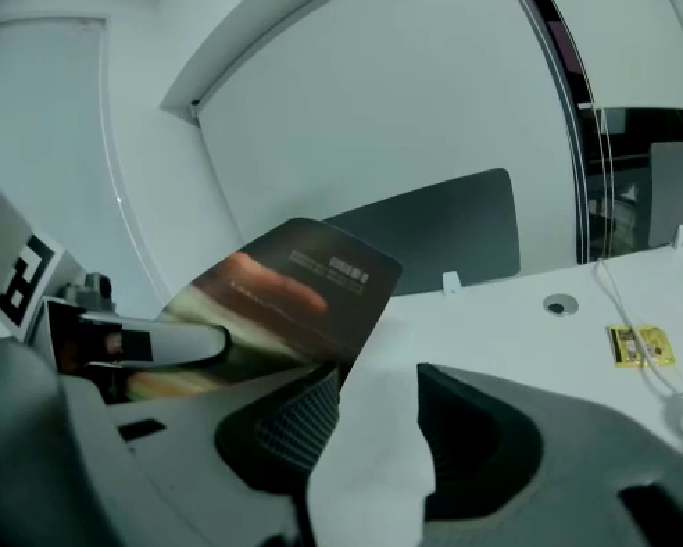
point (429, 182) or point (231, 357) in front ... point (231, 357)
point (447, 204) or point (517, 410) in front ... point (517, 410)
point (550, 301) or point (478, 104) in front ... point (550, 301)
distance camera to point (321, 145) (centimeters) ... 59.5
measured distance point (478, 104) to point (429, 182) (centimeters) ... 25.1
